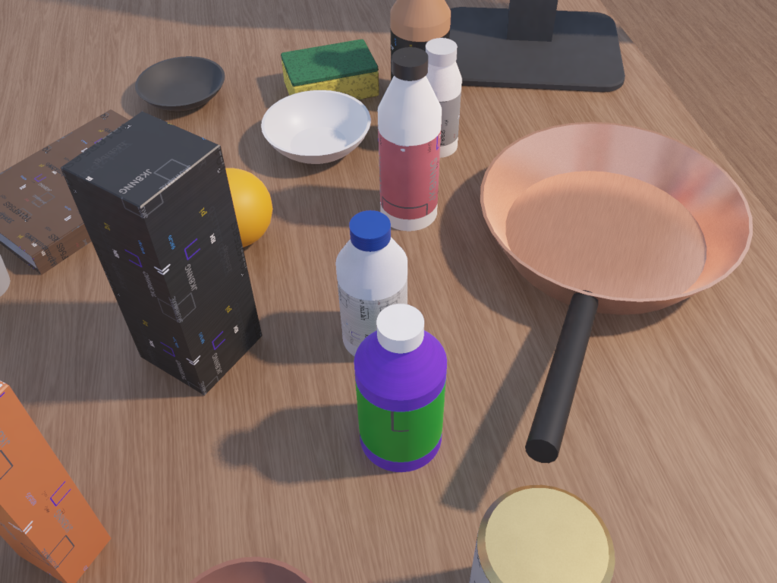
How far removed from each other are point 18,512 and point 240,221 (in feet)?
1.036

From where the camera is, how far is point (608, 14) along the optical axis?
100.2cm

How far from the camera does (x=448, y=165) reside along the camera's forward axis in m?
0.799

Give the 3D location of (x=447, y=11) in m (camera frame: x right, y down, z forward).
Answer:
(0.061, -0.289, 0.788)

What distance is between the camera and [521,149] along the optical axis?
0.756 metres

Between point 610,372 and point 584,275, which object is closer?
point 610,372

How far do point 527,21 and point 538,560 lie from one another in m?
0.703

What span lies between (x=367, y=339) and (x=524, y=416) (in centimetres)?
15.8

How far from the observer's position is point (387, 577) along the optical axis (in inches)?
20.19

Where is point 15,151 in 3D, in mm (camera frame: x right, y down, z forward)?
(-402, -151, 825)

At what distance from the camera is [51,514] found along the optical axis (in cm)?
46.3

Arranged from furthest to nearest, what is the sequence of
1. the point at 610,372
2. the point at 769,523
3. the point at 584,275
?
1. the point at 584,275
2. the point at 610,372
3. the point at 769,523

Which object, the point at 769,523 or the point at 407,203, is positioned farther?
the point at 407,203

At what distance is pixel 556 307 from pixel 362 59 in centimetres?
38.3

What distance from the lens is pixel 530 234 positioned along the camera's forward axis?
72.4cm

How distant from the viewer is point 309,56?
87.2cm

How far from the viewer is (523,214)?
74.2 cm
